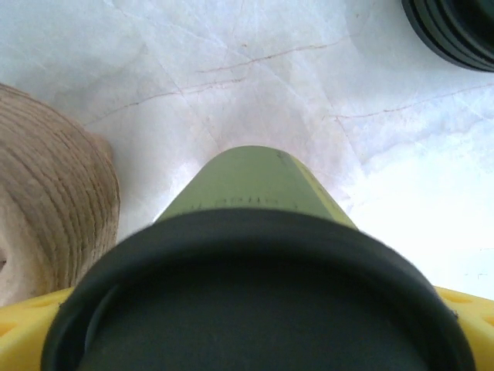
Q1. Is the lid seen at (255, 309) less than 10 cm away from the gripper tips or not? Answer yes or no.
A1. yes

